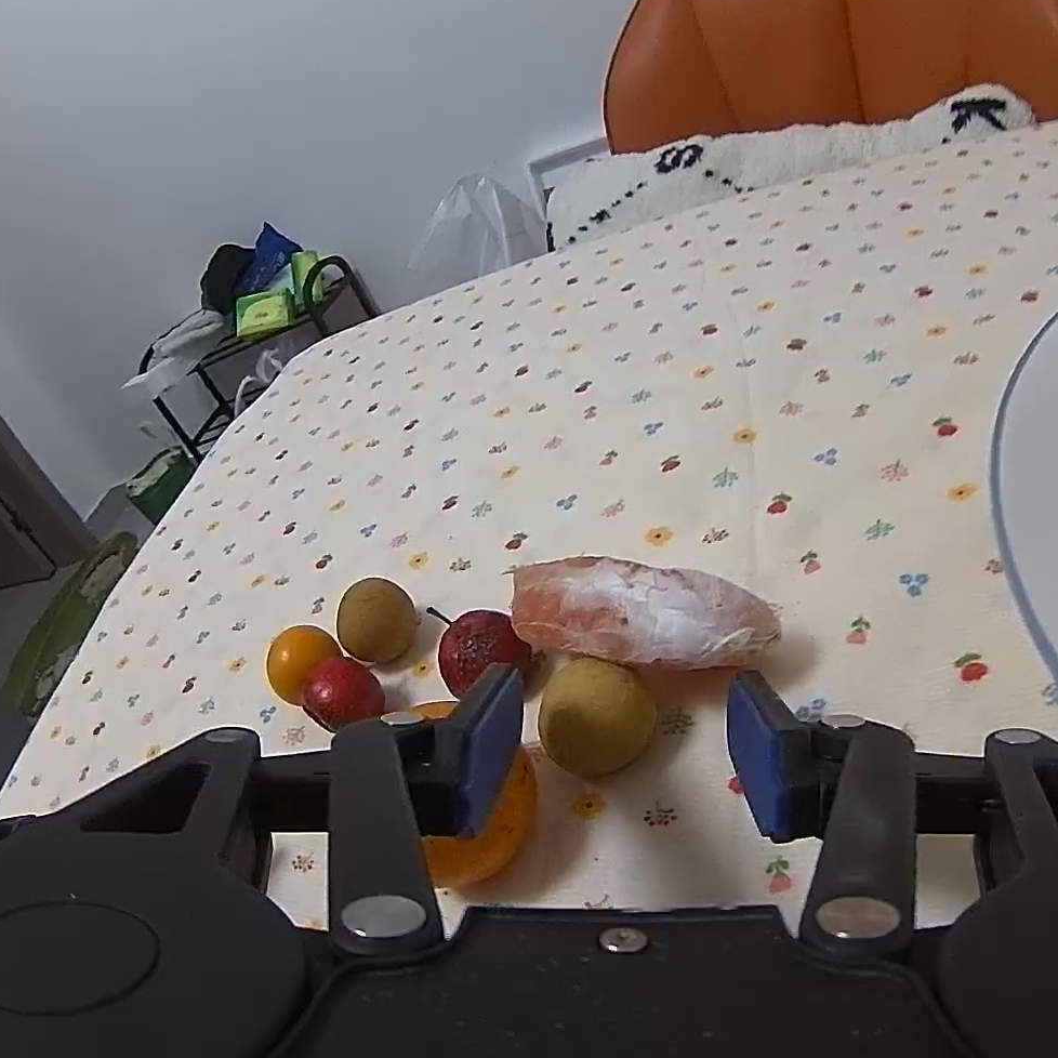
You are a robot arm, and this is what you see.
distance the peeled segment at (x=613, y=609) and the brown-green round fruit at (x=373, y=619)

9.1 cm

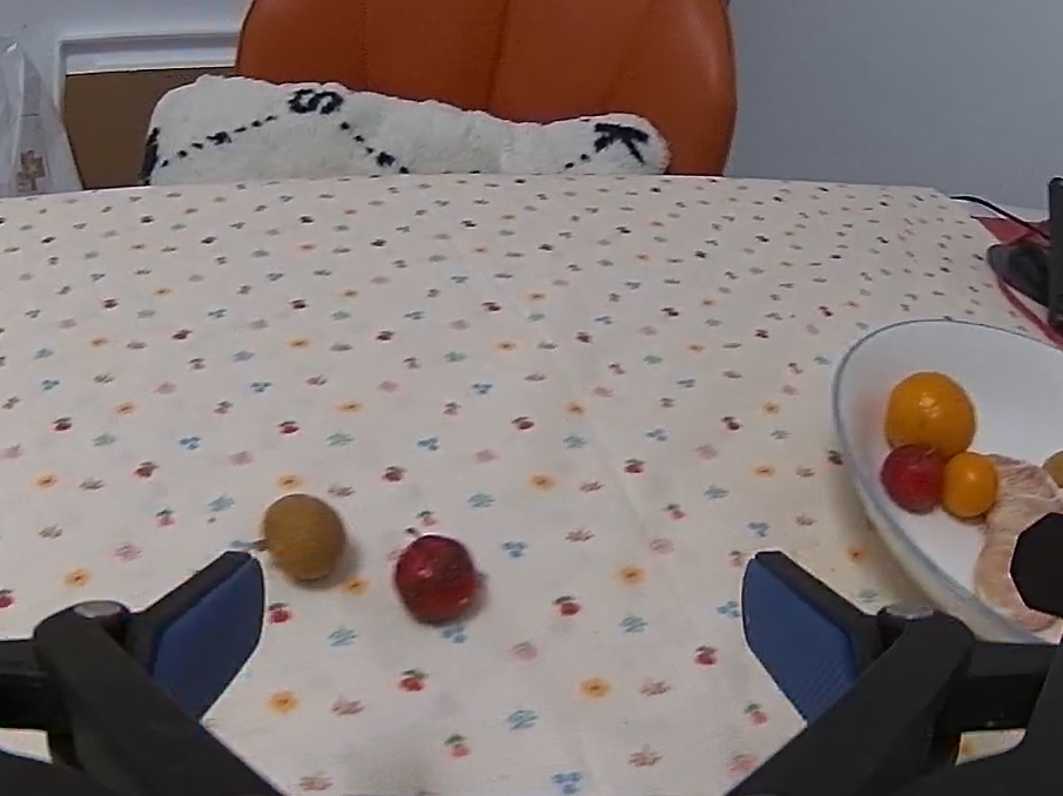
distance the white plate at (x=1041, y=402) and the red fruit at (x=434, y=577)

29.5 cm

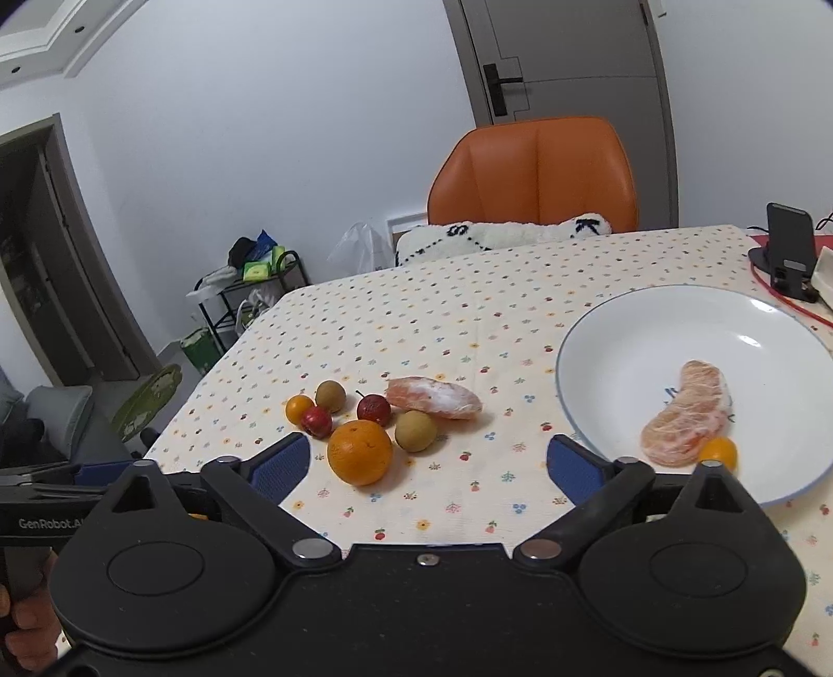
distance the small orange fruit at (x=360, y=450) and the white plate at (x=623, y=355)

19.3 cm

